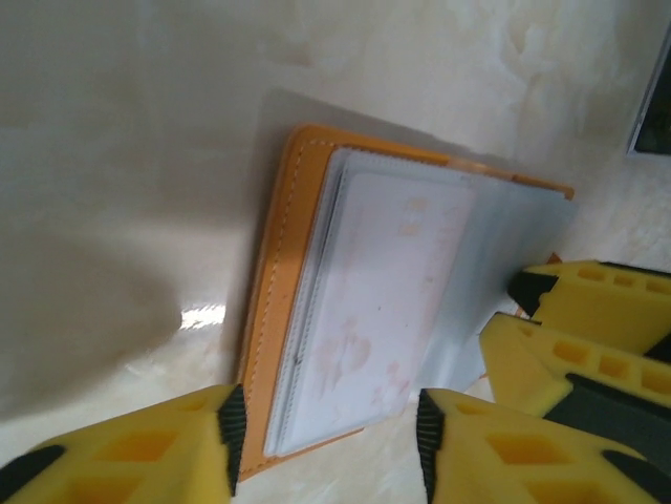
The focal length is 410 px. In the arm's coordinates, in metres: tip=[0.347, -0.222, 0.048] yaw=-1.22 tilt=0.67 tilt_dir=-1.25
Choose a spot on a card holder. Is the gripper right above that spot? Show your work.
Card holder: pixel (275, 305)
Going straight down, the gripper lands at: (274, 349)
Error right in the picture ≈ 0.002 m
Error up in the picture ≈ 0.013 m
Picture right, in the arm's axes = (cos(yaw), sin(yaw)) = (cos(-1.22), sin(-1.22)) = (0.344, -0.939)
Picture up, in the arm's axes = (-sin(yaw), cos(yaw)) = (0.939, 0.344)
Move = error right × picture right + error up × picture up = 0.002 × (0.344, -0.939) + 0.013 × (0.939, 0.344) = (0.013, 0.003) m
Target = tip + move = (0.347, -0.222) + (0.013, 0.003) = (0.360, -0.219) m
Distance to move = √(0.013² + 0.003²) = 0.013 m
Lined up (within 0.02 m)? 0.013 < 0.02, so yes
